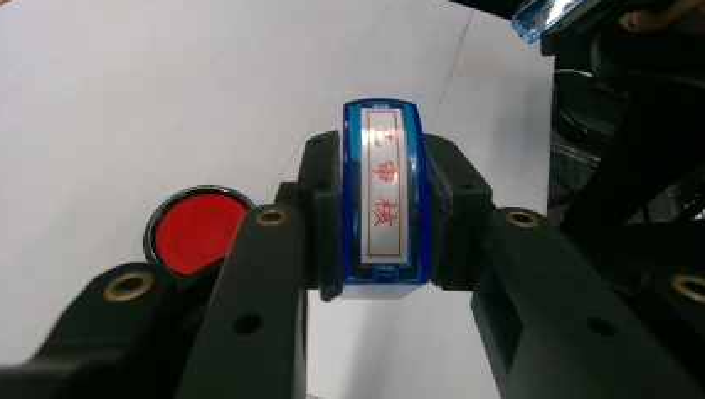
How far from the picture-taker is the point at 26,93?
0.272m

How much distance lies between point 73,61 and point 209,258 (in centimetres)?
22.4

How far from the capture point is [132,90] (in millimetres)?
290

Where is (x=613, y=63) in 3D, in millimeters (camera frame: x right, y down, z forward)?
(213, -111, 295)

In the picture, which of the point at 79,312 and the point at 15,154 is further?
the point at 15,154

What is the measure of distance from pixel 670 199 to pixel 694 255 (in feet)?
2.944

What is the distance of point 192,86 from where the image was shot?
30.2 centimetres

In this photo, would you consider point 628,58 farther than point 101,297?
Yes

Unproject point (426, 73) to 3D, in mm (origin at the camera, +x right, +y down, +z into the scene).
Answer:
(74, -126, 362)

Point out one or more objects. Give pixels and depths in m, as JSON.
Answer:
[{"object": "blue stamp", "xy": [384, 194], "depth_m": 0.096}]

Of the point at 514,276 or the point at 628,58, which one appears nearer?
the point at 514,276

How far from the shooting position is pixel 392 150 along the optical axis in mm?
99

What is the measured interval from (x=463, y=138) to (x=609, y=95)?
2.271ft

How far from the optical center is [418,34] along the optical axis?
0.398 m

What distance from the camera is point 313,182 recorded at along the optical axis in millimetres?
88

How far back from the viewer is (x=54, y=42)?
30.5cm

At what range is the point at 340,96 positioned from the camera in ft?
1.060
